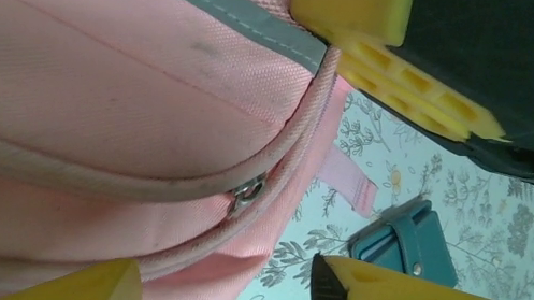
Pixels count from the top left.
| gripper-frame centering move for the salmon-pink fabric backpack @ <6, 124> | Left: 5.0 cm, up: 3.0 cm |
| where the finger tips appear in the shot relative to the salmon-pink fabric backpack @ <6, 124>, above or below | Below |
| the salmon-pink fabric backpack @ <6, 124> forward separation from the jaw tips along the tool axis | 1.5 cm |
